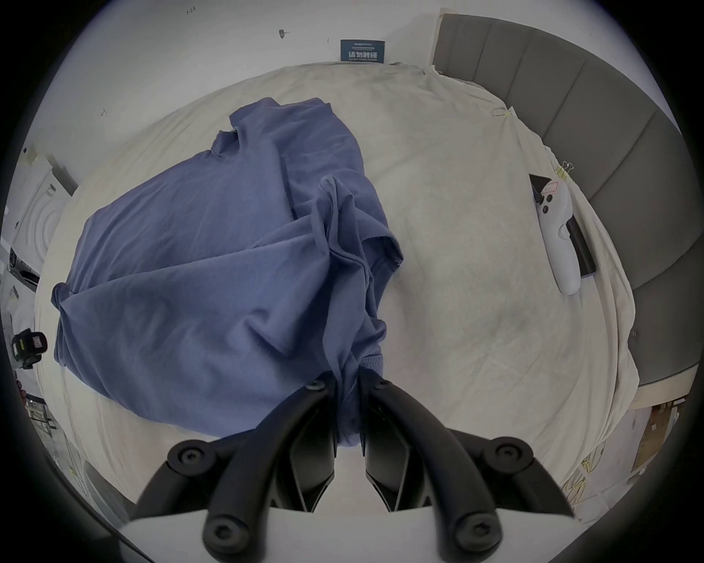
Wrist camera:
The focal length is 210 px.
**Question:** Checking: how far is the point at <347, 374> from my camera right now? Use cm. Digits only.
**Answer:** 10

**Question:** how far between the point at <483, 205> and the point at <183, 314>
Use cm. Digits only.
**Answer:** 31

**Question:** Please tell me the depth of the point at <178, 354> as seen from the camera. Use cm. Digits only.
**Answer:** 14

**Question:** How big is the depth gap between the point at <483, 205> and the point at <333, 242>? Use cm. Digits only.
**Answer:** 5

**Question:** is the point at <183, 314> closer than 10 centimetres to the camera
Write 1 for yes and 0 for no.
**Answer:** 0

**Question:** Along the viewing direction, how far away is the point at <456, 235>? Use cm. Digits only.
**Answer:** 17

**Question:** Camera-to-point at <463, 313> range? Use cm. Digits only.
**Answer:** 14

